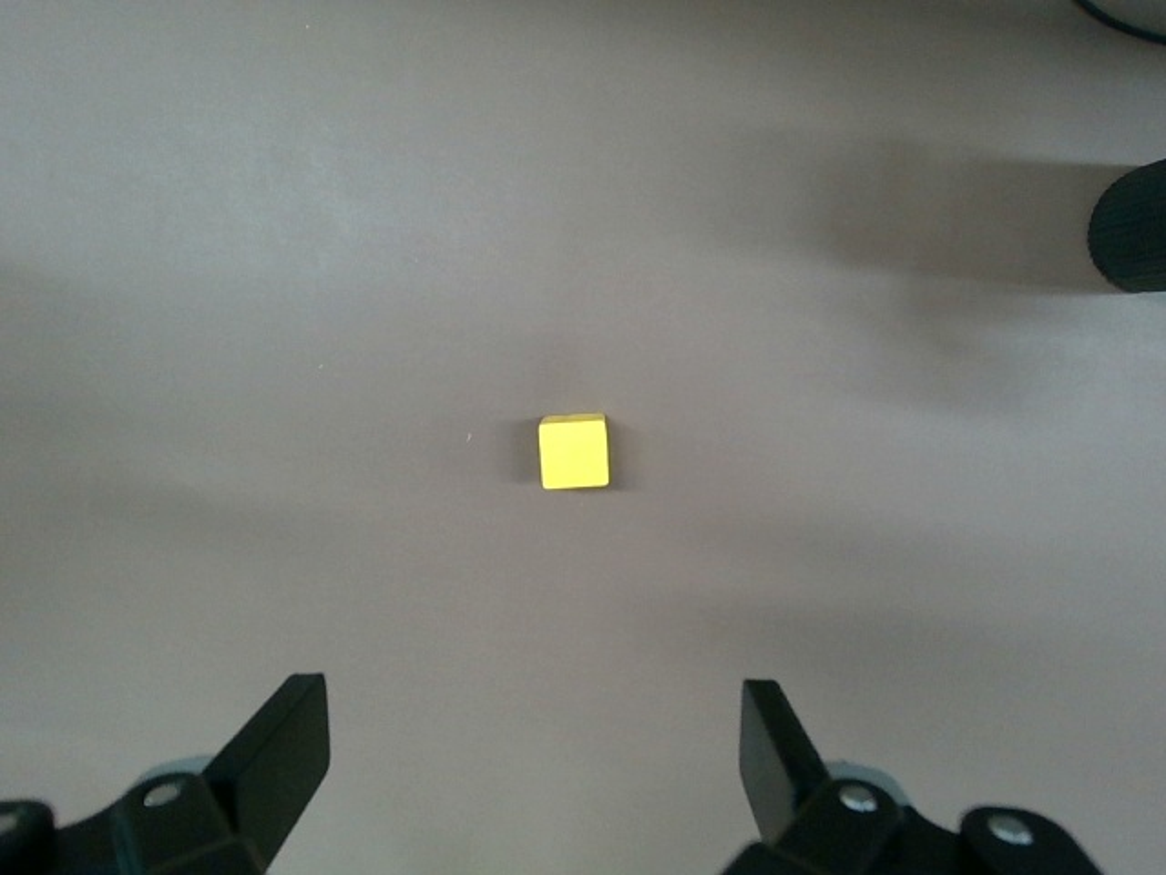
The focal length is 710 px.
Query: Determine the physical width of the yellow block.
Result: 4.9 centimetres
Query: Where along the depth axis is the yellow block, counting from the camera?
Result: 51.8 centimetres
